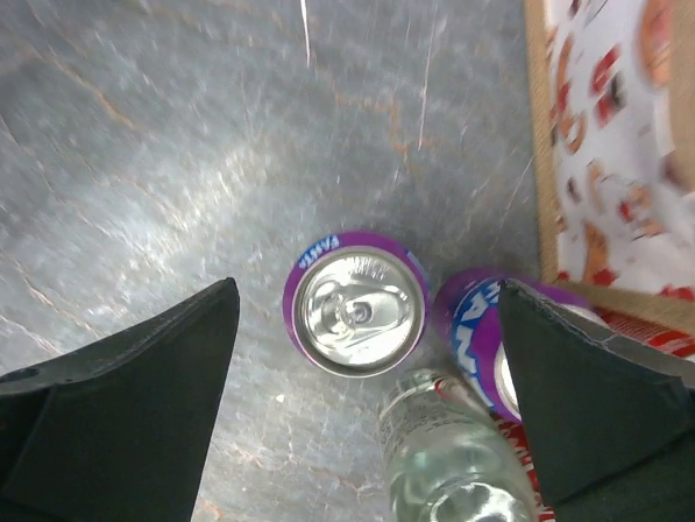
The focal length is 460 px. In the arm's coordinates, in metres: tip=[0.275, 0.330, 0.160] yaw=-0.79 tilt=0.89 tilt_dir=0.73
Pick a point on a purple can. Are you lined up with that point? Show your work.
Purple can: at (355, 300)
Spot straight below the gripper: (360, 283)
Error right in the picture ≈ -0.002 m
Error up in the picture ≈ -0.008 m
Picture right, in the arm's axes = (cos(yaw), sin(yaw)) = (cos(-0.79), sin(-0.79)) = (0.704, -0.710)
Picture up, in the arm's axes = (-sin(yaw), cos(yaw)) = (0.710, 0.704)
Move = error right × picture right + error up × picture up = -0.002 × (0.704, -0.710) + (-0.008) × (0.710, 0.704) = (-0.007, -0.004) m
Target = tip + move = (0.275, 0.330) + (-0.007, -0.004) = (0.268, 0.326) m
Length of the move = √((-0.007)² + (-0.004)²) = 0.008 m
Lined up (within 0.02 m)? 0.008 < 0.02, so yes
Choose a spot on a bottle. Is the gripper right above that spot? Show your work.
Bottle: at (454, 470)
Spot straight below the gripper: (360, 283)
Error right in the picture ≈ 0.039 m
Error up in the picture ≈ -0.078 m
Picture right, in the arm's axes = (cos(yaw), sin(yaw)) = (cos(-0.79), sin(-0.79)) = (0.704, -0.710)
Picture up, in the arm's axes = (-sin(yaw), cos(yaw)) = (0.710, 0.704)
Move = error right × picture right + error up × picture up = 0.039 × (0.704, -0.710) + (-0.078) × (0.710, 0.704) = (-0.028, -0.083) m
Target = tip + move = (0.275, 0.330) + (-0.028, -0.083) = (0.247, 0.247) m
Length of the move = √((-0.028)² + (-0.083)²) = 0.088 m
Lined up (within 0.02 m)? 0.088 ≥ 0.02, so no
